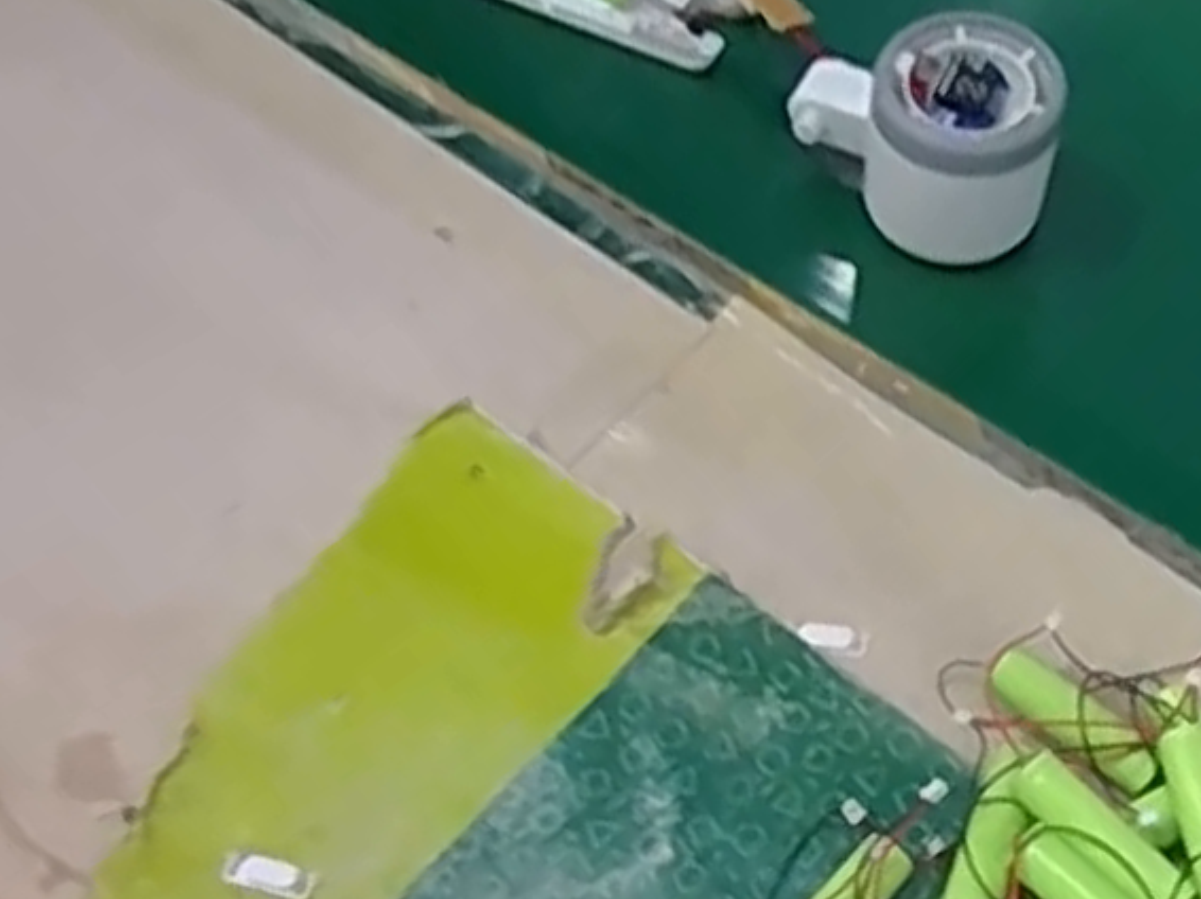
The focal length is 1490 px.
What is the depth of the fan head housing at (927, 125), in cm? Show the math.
Opposite edges: (786, 107), (1067, 107)
True span: about 9.0 cm
Span in the image = 1067 - 786 = 281 px
Distance = focal length * true span / span in the image = 1490 * 9.0 / 281 = 47.7 cm
